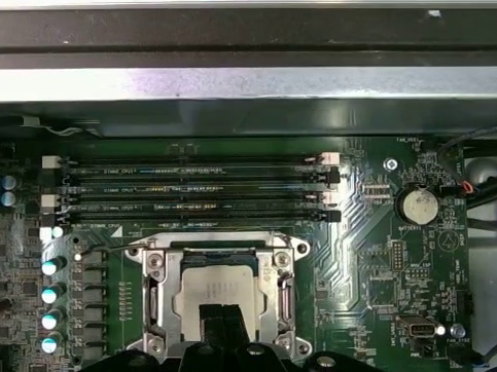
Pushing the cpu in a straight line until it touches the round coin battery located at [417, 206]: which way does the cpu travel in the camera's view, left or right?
right
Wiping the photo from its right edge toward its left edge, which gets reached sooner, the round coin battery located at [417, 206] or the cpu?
the round coin battery
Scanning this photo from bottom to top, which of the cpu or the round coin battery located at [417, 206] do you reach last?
the round coin battery
